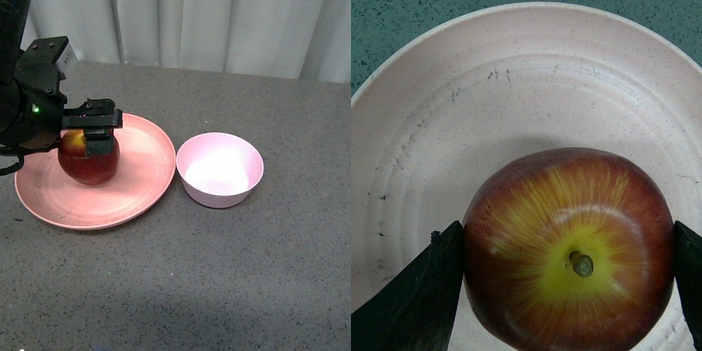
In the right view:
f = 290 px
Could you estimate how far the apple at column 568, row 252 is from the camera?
Approximately 0.085 m.

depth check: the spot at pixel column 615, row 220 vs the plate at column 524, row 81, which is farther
The plate at column 524, row 81.

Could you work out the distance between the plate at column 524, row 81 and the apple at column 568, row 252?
Approximately 0.103 m.

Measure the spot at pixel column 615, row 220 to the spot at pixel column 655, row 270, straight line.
Approximately 0.020 m.

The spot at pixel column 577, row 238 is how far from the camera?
Approximately 0.085 m.

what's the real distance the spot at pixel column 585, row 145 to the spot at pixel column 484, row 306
Approximately 0.105 m.

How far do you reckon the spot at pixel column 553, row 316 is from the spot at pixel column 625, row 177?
Approximately 0.047 m.

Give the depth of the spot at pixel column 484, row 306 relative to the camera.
Approximately 0.088 m.

